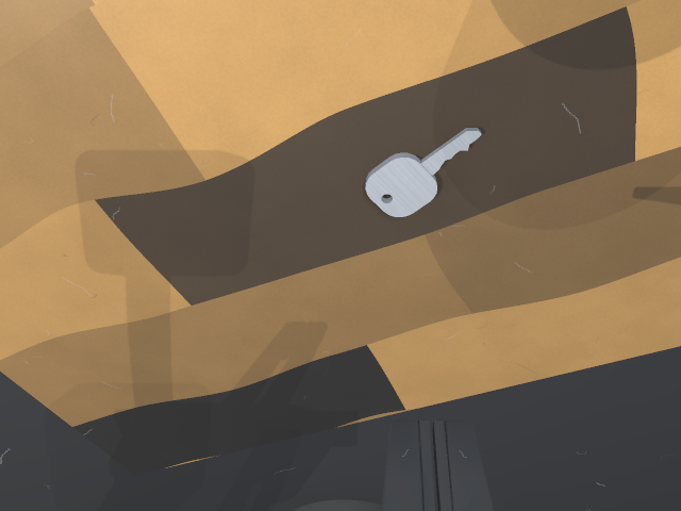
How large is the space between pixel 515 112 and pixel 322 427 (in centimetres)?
19.5

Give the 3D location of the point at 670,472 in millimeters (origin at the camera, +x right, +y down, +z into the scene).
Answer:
(191, 125, 336)

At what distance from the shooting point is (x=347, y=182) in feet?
0.696

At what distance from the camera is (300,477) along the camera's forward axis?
0.349 meters

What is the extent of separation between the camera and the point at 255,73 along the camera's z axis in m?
0.187

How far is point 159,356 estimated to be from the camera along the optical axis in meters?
0.279

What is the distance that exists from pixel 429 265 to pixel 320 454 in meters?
0.150

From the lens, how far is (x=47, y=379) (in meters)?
0.293

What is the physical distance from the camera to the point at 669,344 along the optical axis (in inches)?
10.35

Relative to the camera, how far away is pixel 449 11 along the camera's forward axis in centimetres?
17.2

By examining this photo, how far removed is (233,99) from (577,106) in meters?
0.111

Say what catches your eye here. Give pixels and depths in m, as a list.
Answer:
- key (413, 176): 0.206 m

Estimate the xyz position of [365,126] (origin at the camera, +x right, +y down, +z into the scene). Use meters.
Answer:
(0.008, -0.043, 0.197)

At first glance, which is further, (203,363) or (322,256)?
(203,363)

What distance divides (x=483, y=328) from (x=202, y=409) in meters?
0.148

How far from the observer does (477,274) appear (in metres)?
0.239

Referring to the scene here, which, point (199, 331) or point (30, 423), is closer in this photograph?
point (199, 331)
